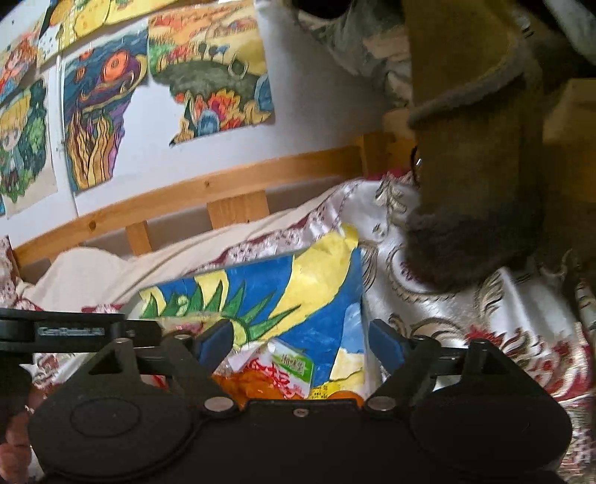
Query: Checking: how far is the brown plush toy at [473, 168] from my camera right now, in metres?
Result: It's about 0.161 m away.
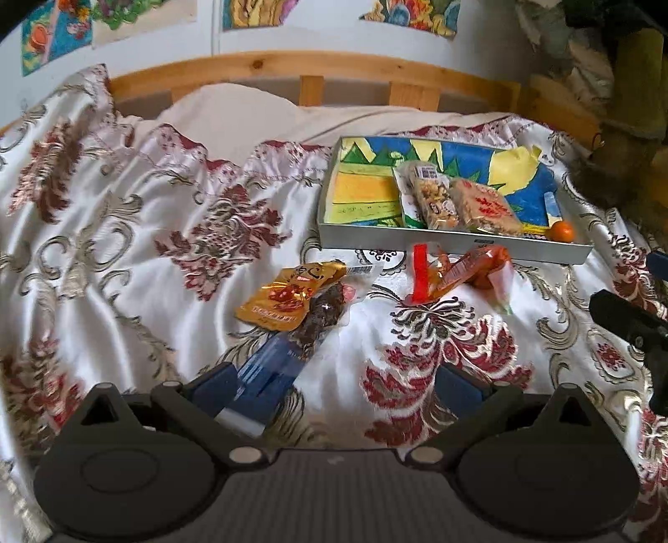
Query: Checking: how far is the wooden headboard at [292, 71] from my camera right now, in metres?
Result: It's about 0.494 m away.
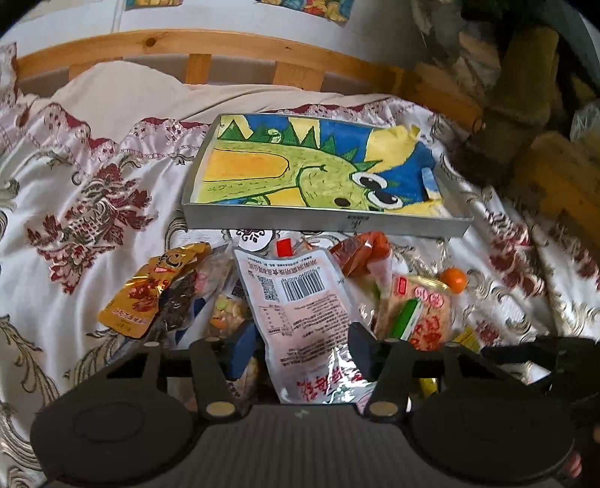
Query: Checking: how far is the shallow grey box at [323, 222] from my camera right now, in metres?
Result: It's about 0.293 m away.
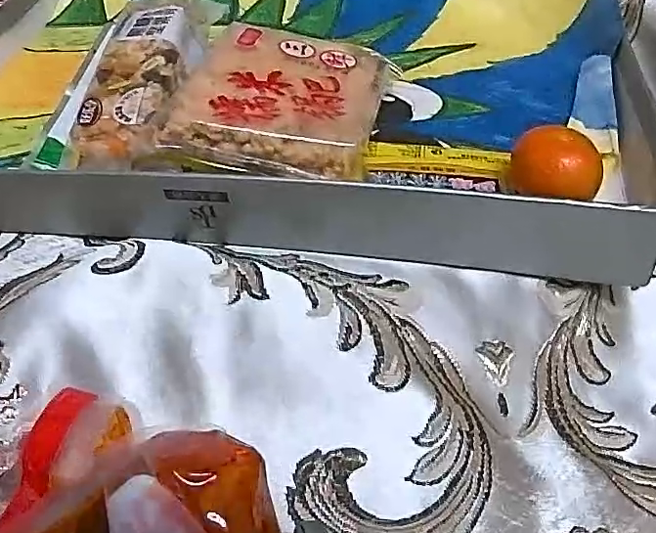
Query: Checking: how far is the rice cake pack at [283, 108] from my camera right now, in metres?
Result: It's about 0.274 m away.
